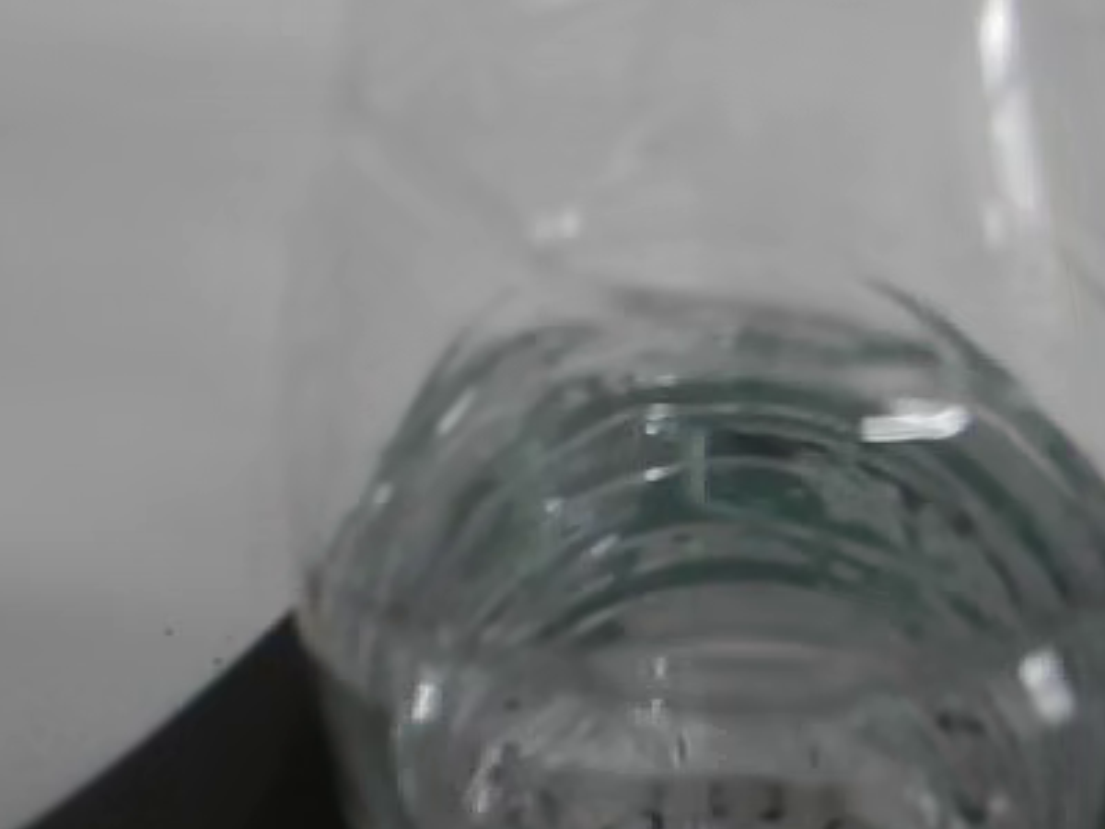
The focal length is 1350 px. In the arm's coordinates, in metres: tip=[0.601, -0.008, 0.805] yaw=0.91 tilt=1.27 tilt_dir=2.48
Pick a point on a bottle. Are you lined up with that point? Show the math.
Bottle: at (769, 313)
Where the gripper would land if lowered straight down: below the picture
Gap right in the picture ≈ 0.009 m
Gap up in the picture ≈ 0.136 m
Picture right, in the arm's axes = (cos(yaw), sin(yaw)) = (cos(0.91), sin(0.91)) = (0.614, 0.790)
Picture up, in the arm's axes = (-sin(yaw), cos(yaw)) = (-0.790, 0.614)
Move = gap right × picture right + gap up × picture up = 0.009 × (0.614, 0.790) + 0.136 × (-0.790, 0.614) = (-0.102, 0.091) m
New position = tip + move = (0.601, -0.008) + (-0.102, 0.091) = (0.499, 0.083) m
Length of the move = √((-0.102)² + 0.091²) = 0.137 m
Lined up (within 0.02 m)? 0.137 ≥ 0.02, so no
